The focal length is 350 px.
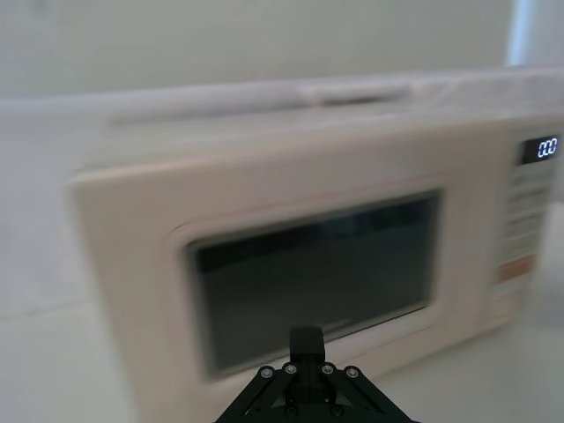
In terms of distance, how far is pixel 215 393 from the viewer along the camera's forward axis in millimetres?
276

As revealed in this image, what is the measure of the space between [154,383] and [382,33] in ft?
2.353

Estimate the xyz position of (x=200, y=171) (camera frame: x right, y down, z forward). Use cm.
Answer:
(-5.1, -2.4, 21.2)

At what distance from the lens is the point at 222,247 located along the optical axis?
241 mm

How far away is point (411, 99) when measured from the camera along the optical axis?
607mm

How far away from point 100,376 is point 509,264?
0.461 metres

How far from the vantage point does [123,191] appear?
0.200 metres

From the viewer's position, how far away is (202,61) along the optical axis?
21.61 inches

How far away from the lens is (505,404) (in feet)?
1.048

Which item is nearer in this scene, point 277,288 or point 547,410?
point 277,288

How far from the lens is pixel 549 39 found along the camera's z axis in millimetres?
821

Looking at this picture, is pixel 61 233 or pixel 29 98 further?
pixel 61 233

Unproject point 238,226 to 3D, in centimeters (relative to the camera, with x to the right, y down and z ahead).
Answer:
(-3.2, 1.0, 23.7)

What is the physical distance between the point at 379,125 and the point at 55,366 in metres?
0.438

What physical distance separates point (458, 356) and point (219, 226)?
0.997 feet

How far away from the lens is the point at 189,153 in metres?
0.221

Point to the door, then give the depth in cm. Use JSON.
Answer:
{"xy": [316, 264], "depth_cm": 27.8}

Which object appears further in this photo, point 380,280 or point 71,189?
point 380,280
